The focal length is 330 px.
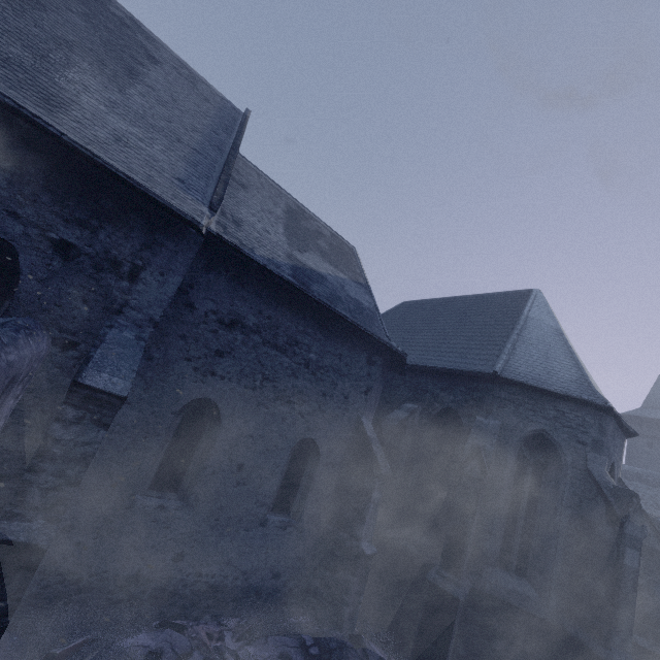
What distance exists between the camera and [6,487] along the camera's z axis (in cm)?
486

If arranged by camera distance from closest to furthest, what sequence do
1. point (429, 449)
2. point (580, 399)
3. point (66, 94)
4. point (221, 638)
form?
point (66, 94) → point (221, 638) → point (580, 399) → point (429, 449)

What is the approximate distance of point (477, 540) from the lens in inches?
324

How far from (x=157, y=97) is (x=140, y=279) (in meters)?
5.16

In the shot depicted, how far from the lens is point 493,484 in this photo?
8.59 meters

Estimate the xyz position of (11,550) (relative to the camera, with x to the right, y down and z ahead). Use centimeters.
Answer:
(-378, 262, 392)

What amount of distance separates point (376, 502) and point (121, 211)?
28.2ft

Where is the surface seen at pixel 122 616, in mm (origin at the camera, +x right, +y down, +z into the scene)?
(-3680, 5068, 5844)

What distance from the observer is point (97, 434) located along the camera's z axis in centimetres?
456

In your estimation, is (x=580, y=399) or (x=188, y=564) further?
(x=580, y=399)

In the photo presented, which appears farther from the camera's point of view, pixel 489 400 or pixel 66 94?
pixel 489 400

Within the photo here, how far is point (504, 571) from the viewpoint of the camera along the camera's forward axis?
8258 mm

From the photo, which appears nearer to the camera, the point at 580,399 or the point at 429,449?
the point at 580,399

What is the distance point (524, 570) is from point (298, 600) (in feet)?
18.6

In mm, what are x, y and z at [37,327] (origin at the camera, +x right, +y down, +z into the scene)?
(-4267, -38, 4816)

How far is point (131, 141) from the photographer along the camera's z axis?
6289 millimetres

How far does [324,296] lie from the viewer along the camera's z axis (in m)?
8.74

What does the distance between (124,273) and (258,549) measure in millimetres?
6566

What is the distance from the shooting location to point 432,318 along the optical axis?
14750 mm

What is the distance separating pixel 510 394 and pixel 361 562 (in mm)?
5877

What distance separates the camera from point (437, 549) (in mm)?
8750

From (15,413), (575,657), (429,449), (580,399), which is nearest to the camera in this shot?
(15,413)

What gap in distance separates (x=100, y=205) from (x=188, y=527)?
6.29 meters
